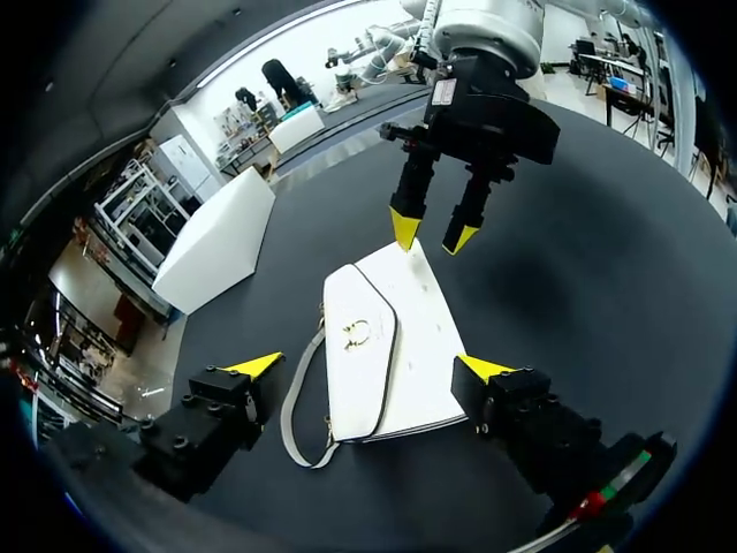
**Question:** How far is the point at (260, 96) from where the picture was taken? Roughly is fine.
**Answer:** 3928 mm

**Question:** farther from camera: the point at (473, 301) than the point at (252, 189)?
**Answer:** No

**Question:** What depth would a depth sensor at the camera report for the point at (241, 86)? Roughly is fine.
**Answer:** 3590 mm

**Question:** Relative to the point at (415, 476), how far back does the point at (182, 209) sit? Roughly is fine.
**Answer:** 3244 mm

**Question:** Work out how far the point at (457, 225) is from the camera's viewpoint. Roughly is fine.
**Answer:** 229 mm

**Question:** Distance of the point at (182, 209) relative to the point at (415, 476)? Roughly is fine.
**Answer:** 4947 mm

